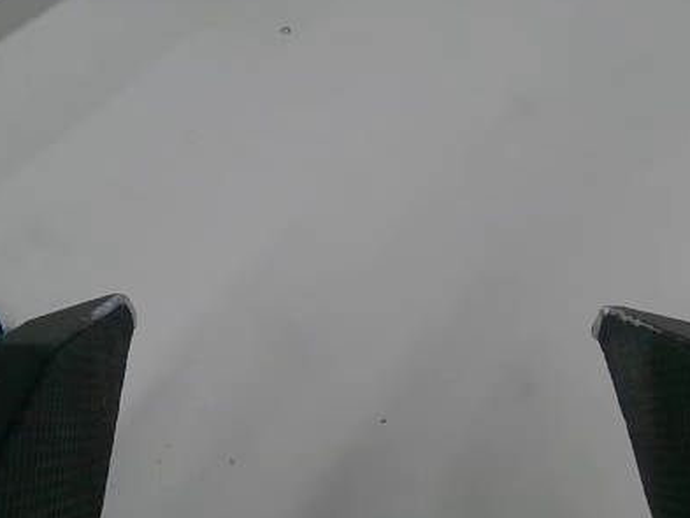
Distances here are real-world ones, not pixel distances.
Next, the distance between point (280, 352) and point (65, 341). roughly 8.1 cm
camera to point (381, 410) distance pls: roughly 14.7 cm
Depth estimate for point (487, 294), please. roughly 16.2 cm
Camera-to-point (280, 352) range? roughly 15.5 cm
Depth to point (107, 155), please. roughly 18.8 cm
